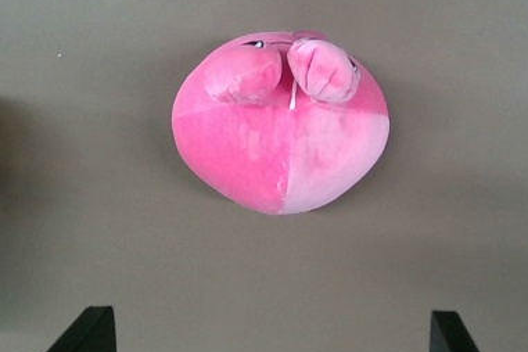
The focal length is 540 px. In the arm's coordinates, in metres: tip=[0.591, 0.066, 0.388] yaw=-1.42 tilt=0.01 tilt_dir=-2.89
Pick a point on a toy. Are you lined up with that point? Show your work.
Toy: pixel (280, 122)
Where the gripper would land: (296, 161)
Error right in the picture ≈ -0.011 m
Error up in the picture ≈ 0.032 m
Picture right, in the arm's axes = (cos(yaw), sin(yaw)) = (cos(-1.42), sin(-1.42)) = (0.150, -0.989)
Picture up, in the arm's axes = (-sin(yaw), cos(yaw)) = (0.989, 0.150)
Move = error right · picture right + error up · picture up = -0.011 · (0.150, -0.989) + 0.032 · (0.989, 0.150) = (0.030, 0.016) m
New position = tip + move = (0.591, 0.066) + (0.030, 0.016) = (0.621, 0.082) m
Length of the move = √(0.030² + 0.016²) = 0.034 m
Lined up (within 0.02 m)? 0.034 ≥ 0.02, so no
